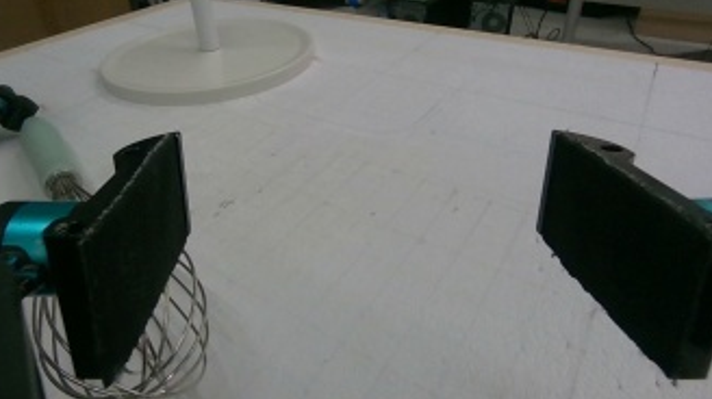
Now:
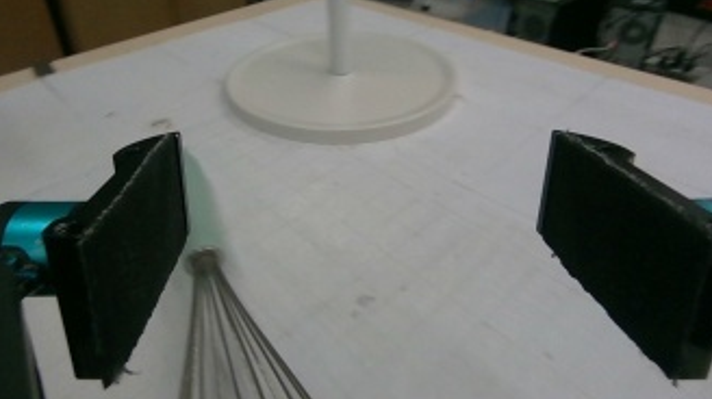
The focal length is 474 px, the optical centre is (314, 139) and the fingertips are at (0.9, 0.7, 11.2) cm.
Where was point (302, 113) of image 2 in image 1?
[173, 82]
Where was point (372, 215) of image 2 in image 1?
[235, 148]
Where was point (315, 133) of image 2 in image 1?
[187, 95]
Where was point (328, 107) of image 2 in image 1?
[199, 75]
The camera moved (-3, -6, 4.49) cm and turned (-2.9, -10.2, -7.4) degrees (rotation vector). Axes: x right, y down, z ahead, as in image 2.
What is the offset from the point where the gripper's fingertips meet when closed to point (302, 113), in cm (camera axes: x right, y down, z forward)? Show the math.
In image 1: (173, 82)
Lens distortion: small
Without the rotation = (173, 82) rotated by (2.9, 10.2, 7.4) degrees = (270, 48)
Shift in y = 48 − 113 = -65 px
Pixels from centre = 48 − 139 = -91 px
Depth = (focal length × move down − pixels from centre × move ahead) ÷ shift = (474 × (-6) − (-91) × 4.49) ÷ (-65) = (-2844 − (-408.59)) ÷ (-65) = -2435.41 ÷ (-65) = 37.5 cm
Right of the camera = (x − centre x) × depth ÷ focal length = (302 − 314) × 37.5 ÷ 474 = -0.9 cm
Down from the camera = (y − centre y) × depth ÷ focal length = (113 − 139) × 37.5 ÷ 474 = -2.1 cm
From the fingertips = (right, down, depth) − fingertips = (-0.9, -2.1, 37.5) − (0.9, 0.7, 11.2) = (-1.8, -2.8, 26.3) cm
Between the fingers? no
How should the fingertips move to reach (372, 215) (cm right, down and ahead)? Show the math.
In image 1: (235, 148)
Lens distortion: small
Without the rotation = (235, 148) rotated by (2.9, 10.2, 7.4) degrees = (321, 119)
Shift in y = 119 − 215 = -96 px
Pixels from centre = 119 − 139 = -20 px
Depth = (focal length × move down − pixels from centre × move ahead) ÷ shift = (474 × (-6) − (-20) × 4.49) ÷ (-96) = (-2844 − (-89.8)) ÷ (-96) = -2754.2 ÷ (-96) = 28.7 cm
Right of the camera = (x − centre x) × depth ÷ focal length = (372 − 314) × 28.7 ÷ 474 = 3.5 cm
Down from the camera = (y − centre y) × depth ÷ focal length = (215 − 139) × 28.7 ÷ 474 = 4.6 cm
From the fingertips = (right, down, depth) − fingertips = (3.5, 4.6, 28.7) − (0.9, 0.7, 11.2) = (2.6, 3.9, 17.5) cm
Between the fingers? no
